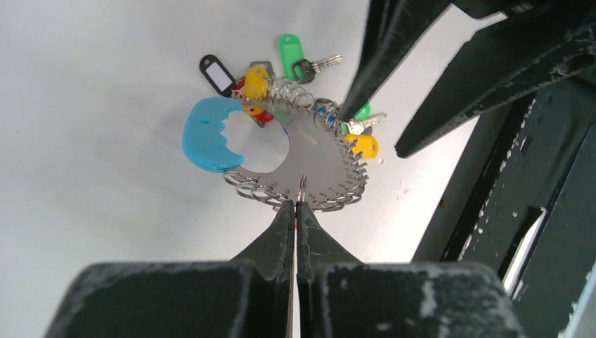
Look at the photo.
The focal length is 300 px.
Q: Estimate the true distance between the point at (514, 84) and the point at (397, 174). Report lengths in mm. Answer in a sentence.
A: The point at (514, 84) and the point at (397, 174) are 188 millimeters apart.
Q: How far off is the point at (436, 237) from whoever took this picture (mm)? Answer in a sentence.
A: The photo places the point at (436, 237) at a depth of 304 millimeters.
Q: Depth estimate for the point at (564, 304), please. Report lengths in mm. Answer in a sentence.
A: From where the picture was taken, the point at (564, 304) is about 288 millimeters away.
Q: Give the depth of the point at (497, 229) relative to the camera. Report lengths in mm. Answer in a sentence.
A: The depth of the point at (497, 229) is 295 millimeters.
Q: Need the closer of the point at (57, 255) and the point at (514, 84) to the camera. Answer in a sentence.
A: Comparing the point at (57, 255) and the point at (514, 84), the smaller distance from the camera belongs to the point at (514, 84).
